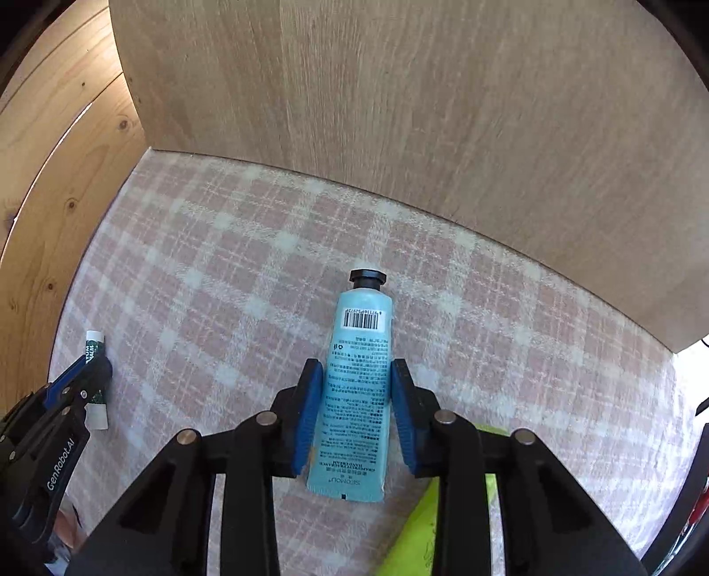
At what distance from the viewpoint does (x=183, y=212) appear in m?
0.171

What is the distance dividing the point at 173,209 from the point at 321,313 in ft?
0.493

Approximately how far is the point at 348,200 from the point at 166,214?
5.75 inches

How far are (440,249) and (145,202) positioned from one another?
0.804 ft

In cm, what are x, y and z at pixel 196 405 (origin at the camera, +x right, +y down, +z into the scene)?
(-9.3, 6.4, 13.2)

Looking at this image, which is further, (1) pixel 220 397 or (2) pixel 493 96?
(1) pixel 220 397

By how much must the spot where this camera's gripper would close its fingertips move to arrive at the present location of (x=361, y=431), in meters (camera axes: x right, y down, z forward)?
(0.002, 0.019, -0.027)

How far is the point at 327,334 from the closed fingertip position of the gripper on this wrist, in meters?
0.025

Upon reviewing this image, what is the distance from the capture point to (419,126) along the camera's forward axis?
4.86 inches

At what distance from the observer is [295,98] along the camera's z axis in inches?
5.01

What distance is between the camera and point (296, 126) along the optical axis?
14.7 cm

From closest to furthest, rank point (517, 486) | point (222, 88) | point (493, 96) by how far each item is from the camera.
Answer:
point (517, 486) → point (493, 96) → point (222, 88)

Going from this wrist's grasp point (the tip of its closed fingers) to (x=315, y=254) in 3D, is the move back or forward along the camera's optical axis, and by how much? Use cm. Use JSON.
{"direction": "forward", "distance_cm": 2.5}

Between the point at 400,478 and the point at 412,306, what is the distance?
0.094 metres

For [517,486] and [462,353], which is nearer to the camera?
[517,486]

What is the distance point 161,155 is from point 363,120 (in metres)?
0.212

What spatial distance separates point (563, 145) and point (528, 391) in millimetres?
137

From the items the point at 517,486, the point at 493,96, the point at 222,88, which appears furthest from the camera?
the point at 222,88

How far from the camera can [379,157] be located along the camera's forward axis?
150mm

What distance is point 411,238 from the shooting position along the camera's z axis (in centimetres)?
15.5

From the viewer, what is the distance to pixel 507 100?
8.9 centimetres

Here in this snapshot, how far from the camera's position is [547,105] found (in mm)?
80

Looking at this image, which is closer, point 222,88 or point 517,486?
point 517,486

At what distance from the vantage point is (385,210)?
0.530 ft

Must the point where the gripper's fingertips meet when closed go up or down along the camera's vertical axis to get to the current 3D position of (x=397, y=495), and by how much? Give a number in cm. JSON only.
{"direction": "down", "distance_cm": 6.9}

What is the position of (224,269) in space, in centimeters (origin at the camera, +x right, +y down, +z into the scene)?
(-8.0, -1.7, 15.5)

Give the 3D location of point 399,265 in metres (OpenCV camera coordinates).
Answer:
(0.026, -0.018, 0.151)
